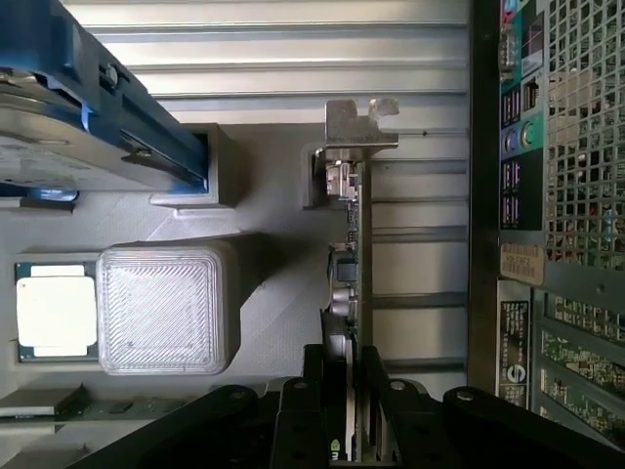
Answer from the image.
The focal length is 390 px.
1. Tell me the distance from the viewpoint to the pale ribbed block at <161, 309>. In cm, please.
The pale ribbed block at <161, 309> sits about 7.9 centimetres away.
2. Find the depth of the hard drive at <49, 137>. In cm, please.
About 10.5 centimetres from the camera.
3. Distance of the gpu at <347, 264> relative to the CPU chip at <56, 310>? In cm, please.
About 16.4 centimetres.
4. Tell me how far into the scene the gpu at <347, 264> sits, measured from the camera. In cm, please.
About 14.9 centimetres.
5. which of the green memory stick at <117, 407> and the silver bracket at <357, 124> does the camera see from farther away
The green memory stick, I'd say.
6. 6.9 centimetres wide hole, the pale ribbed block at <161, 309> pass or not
Yes.
